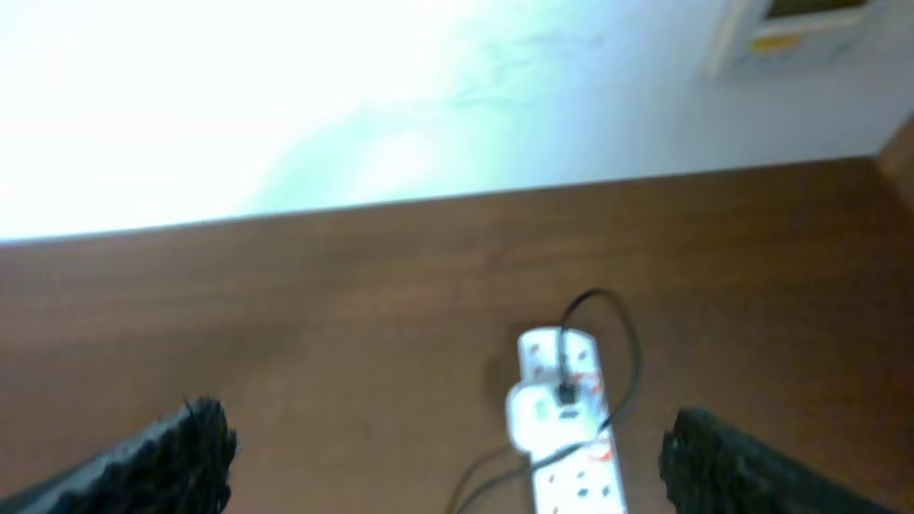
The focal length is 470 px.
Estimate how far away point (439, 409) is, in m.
0.426
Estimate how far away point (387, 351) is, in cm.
46.2
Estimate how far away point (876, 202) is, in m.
0.501
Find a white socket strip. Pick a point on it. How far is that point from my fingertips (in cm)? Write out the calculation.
Where the fingertips would meet: pixel (451, 425), depth: about 9.5 cm
White socket strip: pixel (576, 484), depth: about 35.5 cm
Forward = object depth - fingertip depth = 35.5 - 9.5 = 26.0 cm
Right of the fingertips: about 9.5 cm
Down from the fingertips: about 14.2 cm
Distance = sqrt(forward^2 + right^2 + down^2) = sqrt(26.0^2 + 9.5^2 + 14.2^2) = 31.1 cm
